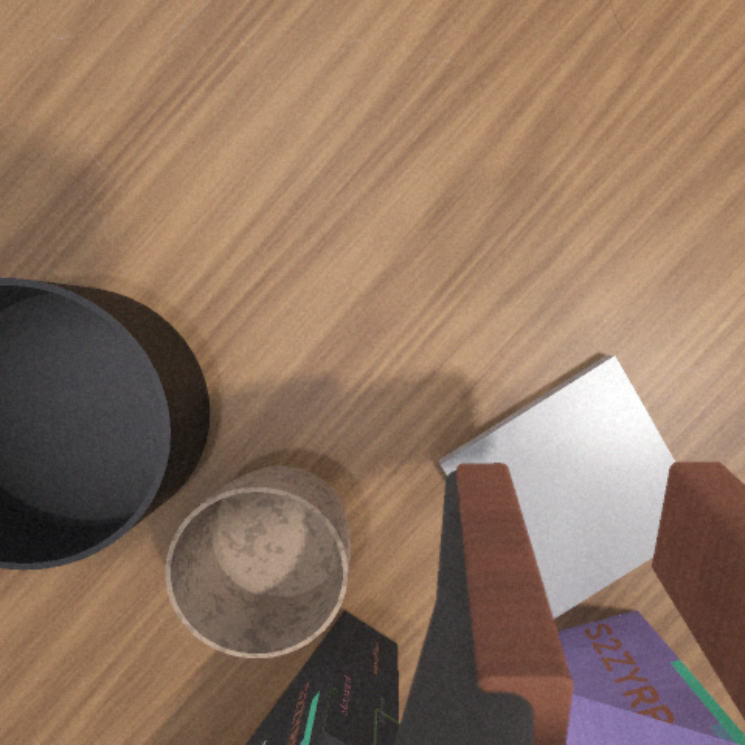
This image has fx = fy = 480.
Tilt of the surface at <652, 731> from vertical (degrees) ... 50°
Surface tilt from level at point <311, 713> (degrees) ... 90°
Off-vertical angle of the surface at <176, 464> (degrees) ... 0°
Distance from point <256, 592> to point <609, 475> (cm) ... 10.4 cm
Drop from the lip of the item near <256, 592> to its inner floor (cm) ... 2.1 cm
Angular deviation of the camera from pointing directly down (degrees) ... 6°
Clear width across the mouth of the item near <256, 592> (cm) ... 3.9 cm
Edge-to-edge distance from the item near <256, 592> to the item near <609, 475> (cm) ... 2.9 cm
